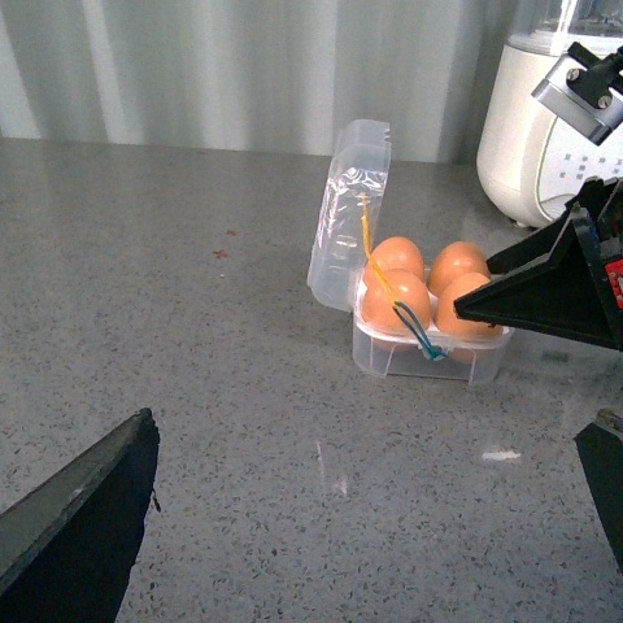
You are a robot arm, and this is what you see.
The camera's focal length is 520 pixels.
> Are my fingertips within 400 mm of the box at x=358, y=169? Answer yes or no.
yes
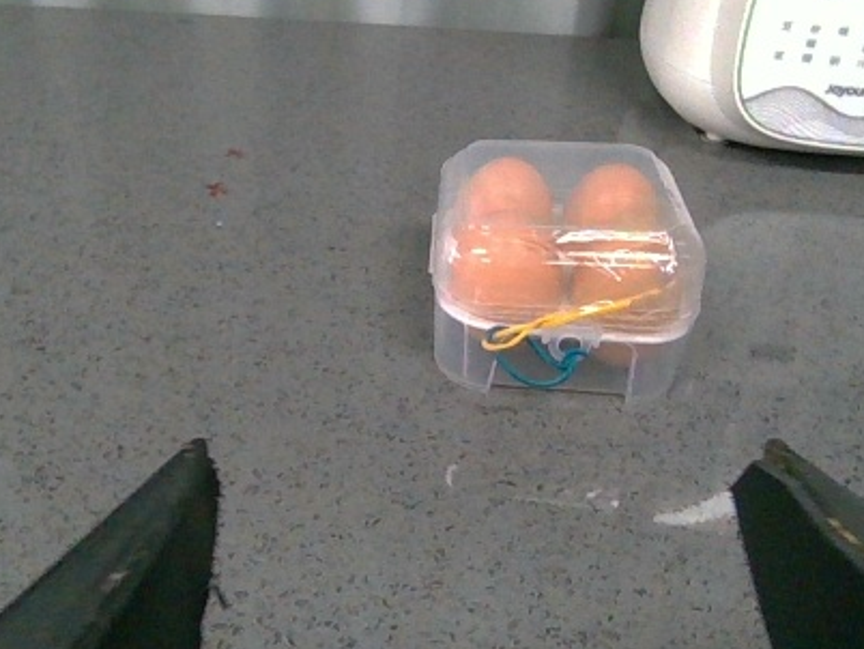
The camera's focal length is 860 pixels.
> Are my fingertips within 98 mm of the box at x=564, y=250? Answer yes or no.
no
